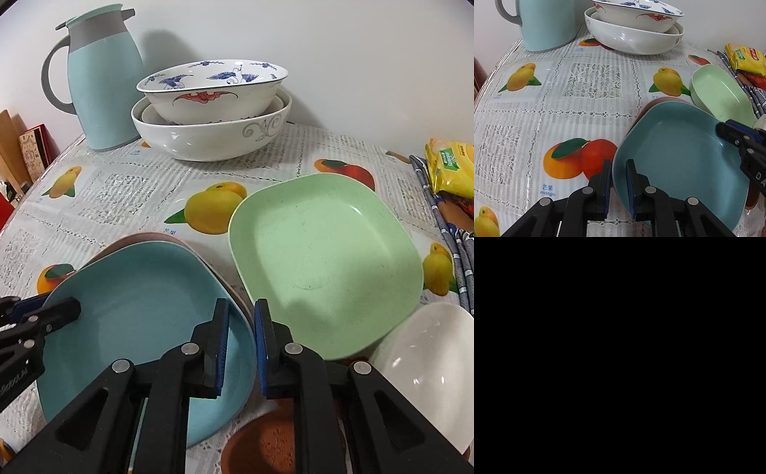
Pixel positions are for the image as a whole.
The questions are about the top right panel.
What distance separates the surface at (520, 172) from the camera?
Roughly 11.5 cm.

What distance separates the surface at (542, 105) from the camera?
Roughly 16.1 cm.

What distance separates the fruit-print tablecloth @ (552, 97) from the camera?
Roughly 16.9 cm.

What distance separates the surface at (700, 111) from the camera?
Roughly 14.9 cm.

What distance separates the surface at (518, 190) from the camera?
Roughly 10.4 cm.

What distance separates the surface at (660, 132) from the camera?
Roughly 14.9 cm.

